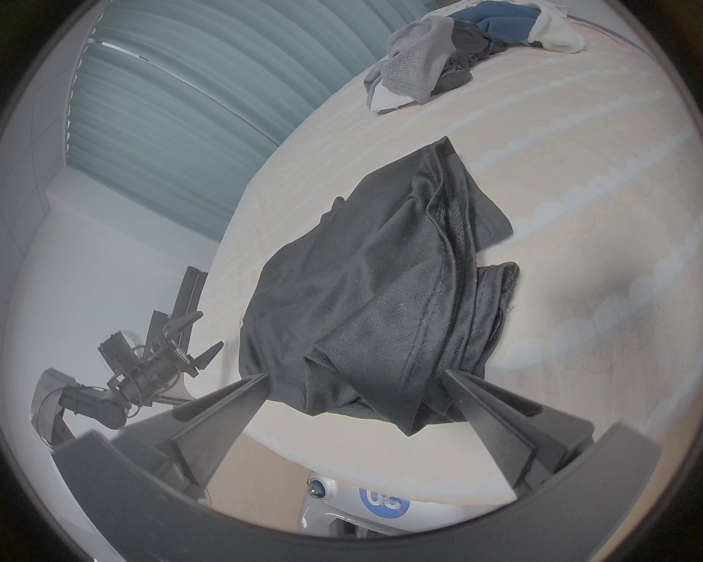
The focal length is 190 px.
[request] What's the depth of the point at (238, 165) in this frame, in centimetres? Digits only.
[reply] 139.9
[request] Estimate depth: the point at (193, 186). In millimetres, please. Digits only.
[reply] 1449
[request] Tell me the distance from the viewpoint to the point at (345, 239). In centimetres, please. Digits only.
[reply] 18.7
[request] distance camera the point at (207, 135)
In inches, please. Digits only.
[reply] 42.8
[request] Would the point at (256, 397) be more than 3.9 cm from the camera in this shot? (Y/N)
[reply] Y
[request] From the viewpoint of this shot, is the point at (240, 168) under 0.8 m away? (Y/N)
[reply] N
